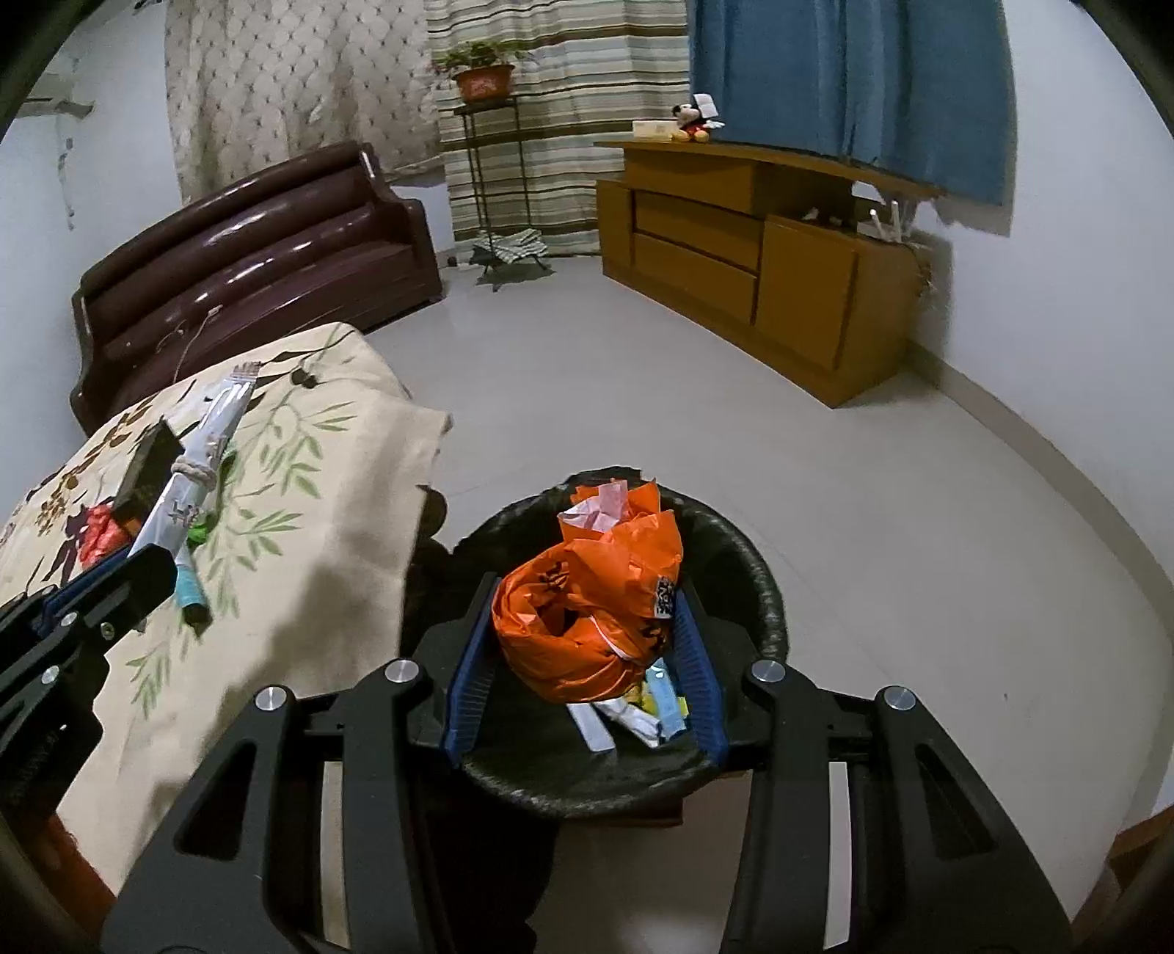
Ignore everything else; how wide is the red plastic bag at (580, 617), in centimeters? 3.4
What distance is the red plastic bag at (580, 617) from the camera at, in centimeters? 9.8
